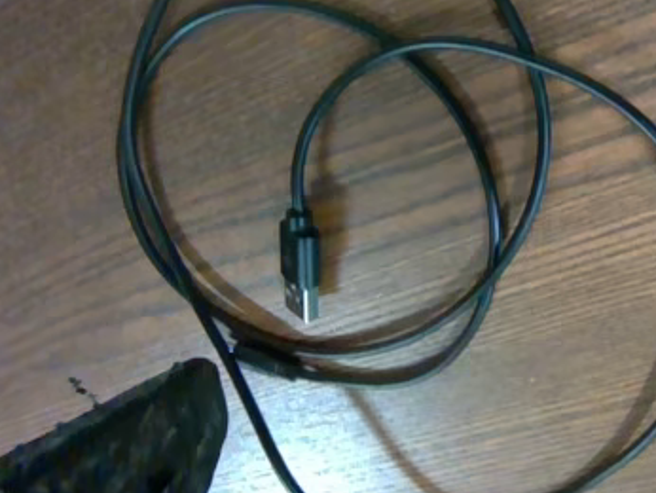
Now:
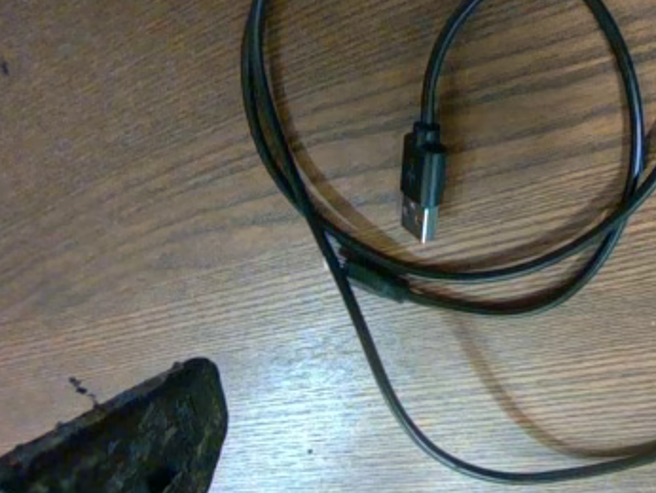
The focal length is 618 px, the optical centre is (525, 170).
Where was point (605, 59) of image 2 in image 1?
[458, 141]
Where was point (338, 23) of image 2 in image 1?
[209, 120]
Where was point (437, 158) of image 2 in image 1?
[310, 241]
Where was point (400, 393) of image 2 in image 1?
[301, 469]
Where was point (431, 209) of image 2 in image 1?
[310, 290]
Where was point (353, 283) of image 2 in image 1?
[244, 366]
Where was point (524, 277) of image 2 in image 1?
[408, 347]
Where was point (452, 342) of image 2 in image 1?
[348, 414]
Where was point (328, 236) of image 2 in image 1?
[217, 321]
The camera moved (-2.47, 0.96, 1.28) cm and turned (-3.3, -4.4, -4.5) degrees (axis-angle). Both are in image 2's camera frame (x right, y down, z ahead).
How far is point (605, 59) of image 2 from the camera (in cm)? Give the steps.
In image 1: (458, 141)
Lens distortion: small
Without the rotation = (458, 141) rotated by (3.3, 4.4, 4.5) degrees = (509, 102)
Shift in x = 509 - 605 = -96 px
Pixels from centre = 509 - 525 = -16 px
Depth = (focal length * move right - pixels from centre * move ahead) / shift = (618 * (-2.47) - (-16) * 1.28) / (-96) = (-1526.46 - (-20.48)) / (-96) = -1505.98 / (-96) = 15.7 cm
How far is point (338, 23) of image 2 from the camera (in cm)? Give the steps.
In image 1: (209, 120)
Lens distortion: small
Without the rotation = (209, 120) rotated by (3.3, 4.4, 4.5) degrees = (271, 64)
Shift in x = 271 - 338 = -67 px
Pixels from centre = 271 - 525 = -254 px
Depth = (focal length * move right - pixels from centre * move ahead) / shift = (618 * (-2.47) - (-254) * 1.28) / (-67) = (-1526.46 - (-325.12)) / (-67) = -1201.34 / (-67) = 17.9 cm
